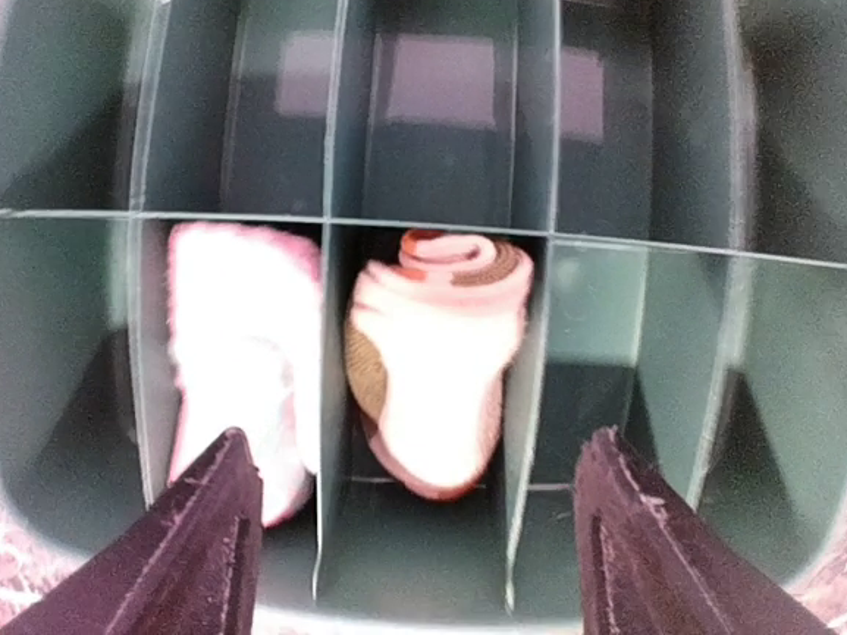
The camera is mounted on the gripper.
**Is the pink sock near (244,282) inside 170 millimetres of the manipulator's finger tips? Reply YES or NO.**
YES.

